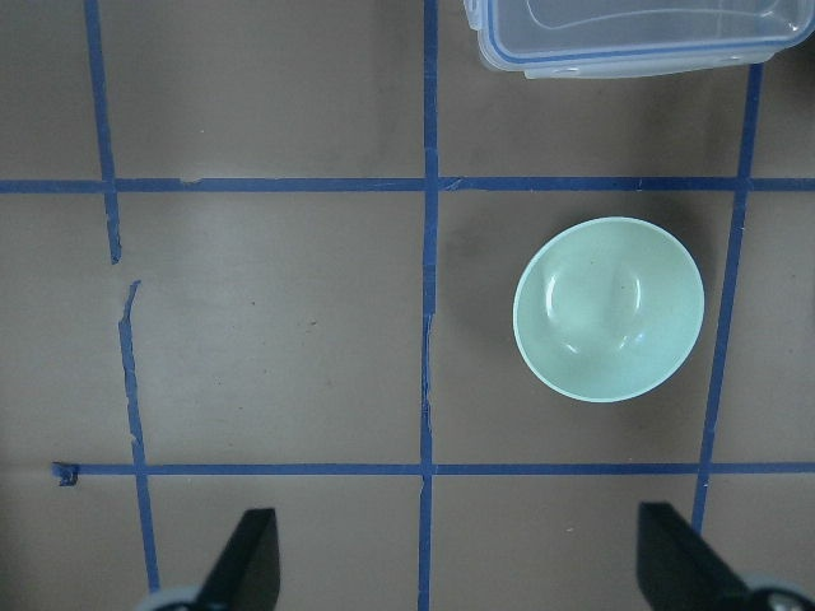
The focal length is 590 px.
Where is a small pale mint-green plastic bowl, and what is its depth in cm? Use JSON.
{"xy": [609, 298], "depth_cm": 46.3}
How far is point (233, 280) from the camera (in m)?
0.466
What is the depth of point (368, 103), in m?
0.435
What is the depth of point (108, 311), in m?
0.471
